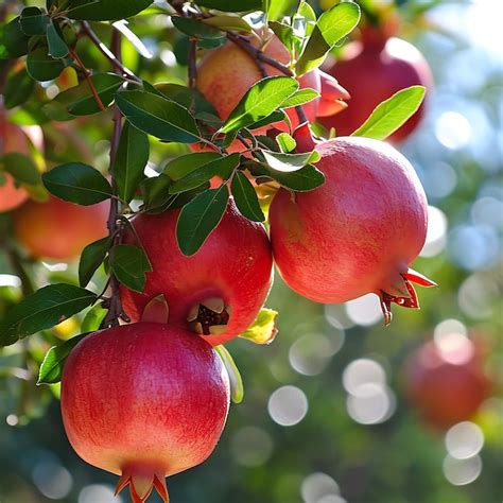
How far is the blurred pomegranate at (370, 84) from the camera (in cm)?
150.9
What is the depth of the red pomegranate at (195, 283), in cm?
119.4
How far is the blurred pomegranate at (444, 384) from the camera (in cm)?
344.2
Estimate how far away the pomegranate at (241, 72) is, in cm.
129.6
